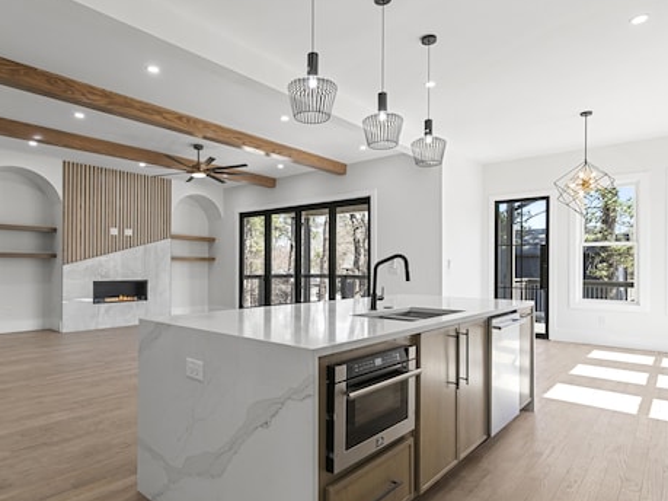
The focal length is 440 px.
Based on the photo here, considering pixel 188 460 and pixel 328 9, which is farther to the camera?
pixel 328 9

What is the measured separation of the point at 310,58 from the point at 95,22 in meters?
1.51

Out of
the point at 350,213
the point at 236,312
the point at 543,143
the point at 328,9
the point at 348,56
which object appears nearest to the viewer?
the point at 236,312

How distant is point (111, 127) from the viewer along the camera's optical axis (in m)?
5.58

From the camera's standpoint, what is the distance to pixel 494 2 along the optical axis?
3.13m

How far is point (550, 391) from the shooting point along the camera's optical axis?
424 centimetres

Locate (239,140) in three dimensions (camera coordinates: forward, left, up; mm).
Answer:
(5849, 1274, 1453)

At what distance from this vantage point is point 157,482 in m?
2.04

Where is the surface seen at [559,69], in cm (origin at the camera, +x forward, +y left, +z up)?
(421, -202, 163)

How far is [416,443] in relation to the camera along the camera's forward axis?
209cm

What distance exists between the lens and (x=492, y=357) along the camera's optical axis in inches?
113

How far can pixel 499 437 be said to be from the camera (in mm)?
3061

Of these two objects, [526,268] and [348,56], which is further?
[526,268]

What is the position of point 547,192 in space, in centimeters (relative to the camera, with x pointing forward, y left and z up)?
(715, -329, 88)

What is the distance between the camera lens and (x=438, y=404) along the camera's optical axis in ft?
7.43

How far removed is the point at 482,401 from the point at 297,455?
165 cm

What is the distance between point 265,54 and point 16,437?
3.39 m

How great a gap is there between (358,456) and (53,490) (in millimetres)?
1654

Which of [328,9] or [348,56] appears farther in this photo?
[348,56]

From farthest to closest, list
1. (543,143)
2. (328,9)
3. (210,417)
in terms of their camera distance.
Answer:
(543,143)
(328,9)
(210,417)

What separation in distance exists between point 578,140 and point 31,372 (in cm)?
746

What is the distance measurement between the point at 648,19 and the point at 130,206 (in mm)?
7751

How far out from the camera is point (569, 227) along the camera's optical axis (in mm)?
6983
